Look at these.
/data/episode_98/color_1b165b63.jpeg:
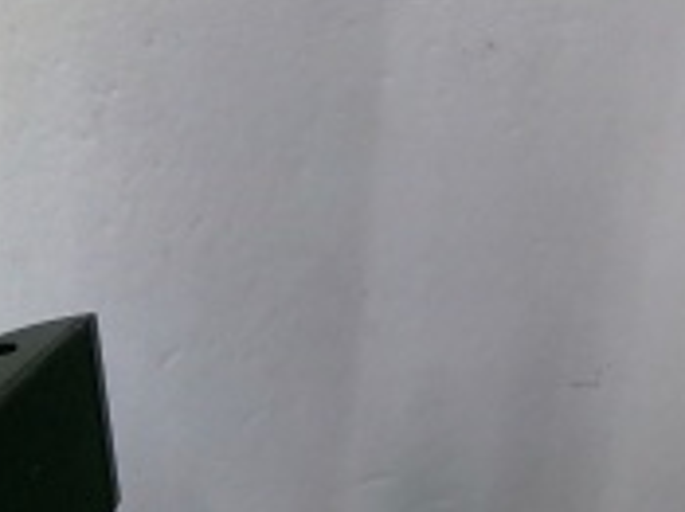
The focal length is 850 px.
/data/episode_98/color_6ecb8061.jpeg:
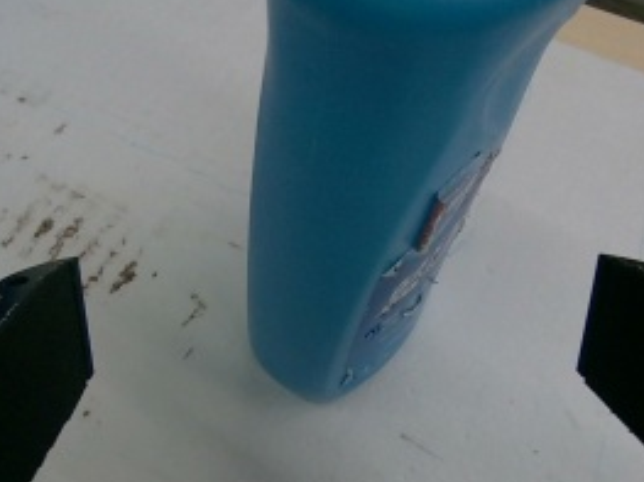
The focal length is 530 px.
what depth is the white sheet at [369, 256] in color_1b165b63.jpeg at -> 20.4 cm.
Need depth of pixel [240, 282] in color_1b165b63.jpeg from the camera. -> 21.0 cm.
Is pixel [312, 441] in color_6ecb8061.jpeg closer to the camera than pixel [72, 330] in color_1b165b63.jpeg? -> No.
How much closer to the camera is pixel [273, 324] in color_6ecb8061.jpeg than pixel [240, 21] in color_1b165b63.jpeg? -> 4.9 cm.
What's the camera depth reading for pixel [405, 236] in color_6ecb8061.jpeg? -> 11.2 cm.
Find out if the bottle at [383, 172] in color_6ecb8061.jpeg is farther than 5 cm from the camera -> Yes.
